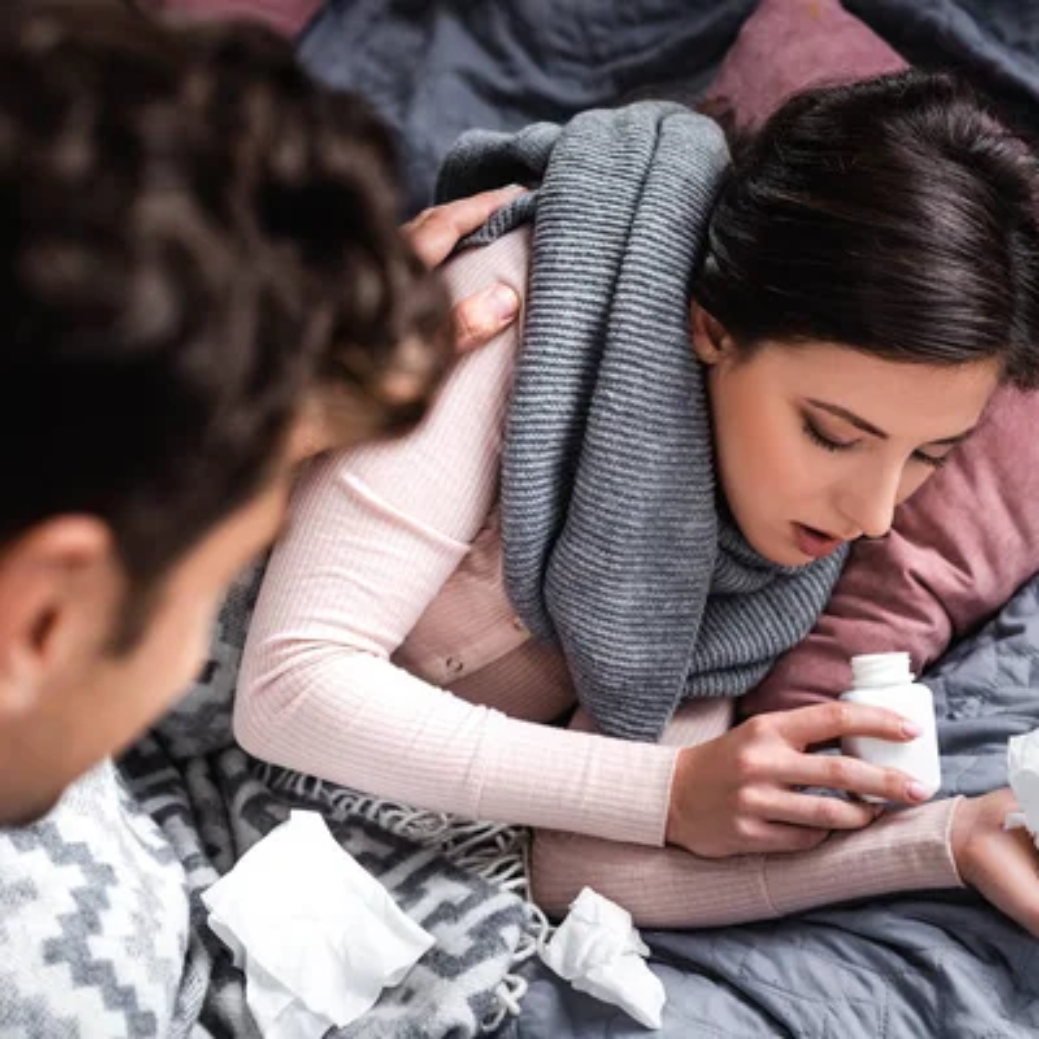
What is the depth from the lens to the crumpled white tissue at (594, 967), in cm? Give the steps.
Edges: (539, 951), (661, 1029)
True size across the view ≈ 11.5 cm
Apparent size = √((661 − 539)² + (1029 − 951)²) = 145 px
Focal length ≈ 1540 px
Distance = focal length × true size ÷ apparent size = 1540 × 11.5 ÷ 145 = 122.1 cm
